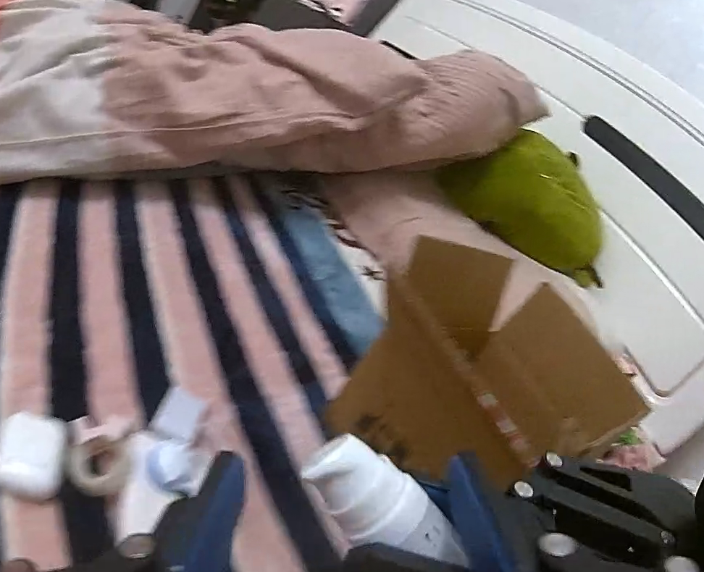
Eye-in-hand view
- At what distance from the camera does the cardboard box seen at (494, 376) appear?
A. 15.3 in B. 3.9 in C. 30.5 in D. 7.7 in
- A. 15.3 in
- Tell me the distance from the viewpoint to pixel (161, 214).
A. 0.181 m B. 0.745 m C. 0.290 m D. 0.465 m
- D. 0.465 m
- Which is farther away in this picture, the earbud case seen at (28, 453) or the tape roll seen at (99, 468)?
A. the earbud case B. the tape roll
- B. the tape roll
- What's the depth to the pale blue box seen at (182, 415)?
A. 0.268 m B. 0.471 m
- A. 0.268 m
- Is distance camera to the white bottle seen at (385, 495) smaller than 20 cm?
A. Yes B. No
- A. Yes
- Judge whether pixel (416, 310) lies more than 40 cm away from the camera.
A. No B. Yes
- A. No
